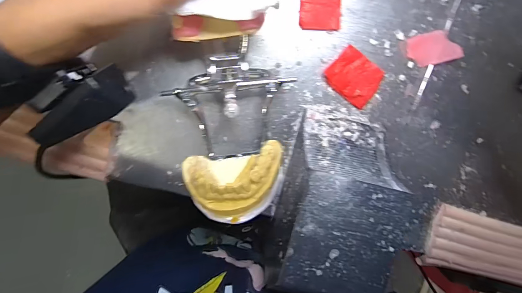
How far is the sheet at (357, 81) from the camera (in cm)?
30.4
